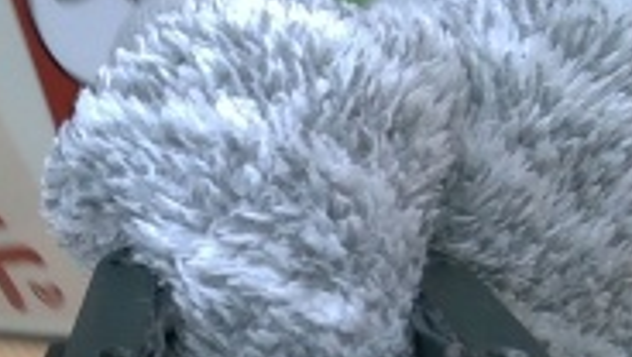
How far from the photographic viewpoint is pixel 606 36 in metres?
0.103

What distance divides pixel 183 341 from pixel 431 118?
38 millimetres

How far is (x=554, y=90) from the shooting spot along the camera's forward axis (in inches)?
3.95

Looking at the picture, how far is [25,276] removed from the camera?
226 mm

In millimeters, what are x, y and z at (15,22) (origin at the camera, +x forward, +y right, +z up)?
(170, -70, 36)

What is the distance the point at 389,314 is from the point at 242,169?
23mm

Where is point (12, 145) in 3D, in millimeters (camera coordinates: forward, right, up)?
(194, -82, 9)

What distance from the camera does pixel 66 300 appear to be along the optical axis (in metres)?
0.227

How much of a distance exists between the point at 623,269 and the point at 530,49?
0.030m

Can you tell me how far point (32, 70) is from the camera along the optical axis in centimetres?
17.7

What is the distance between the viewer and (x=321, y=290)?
82 millimetres

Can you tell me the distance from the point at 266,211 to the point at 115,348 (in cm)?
2.3

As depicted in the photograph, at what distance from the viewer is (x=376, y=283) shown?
0.274 ft

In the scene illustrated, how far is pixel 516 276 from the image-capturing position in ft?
0.316

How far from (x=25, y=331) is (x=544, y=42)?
8.03 inches

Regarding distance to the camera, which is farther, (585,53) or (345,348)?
(585,53)

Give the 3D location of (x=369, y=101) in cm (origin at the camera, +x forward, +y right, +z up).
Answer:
(8.5, 0.5, 0.8)

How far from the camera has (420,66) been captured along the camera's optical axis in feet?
0.290

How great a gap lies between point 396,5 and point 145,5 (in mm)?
52
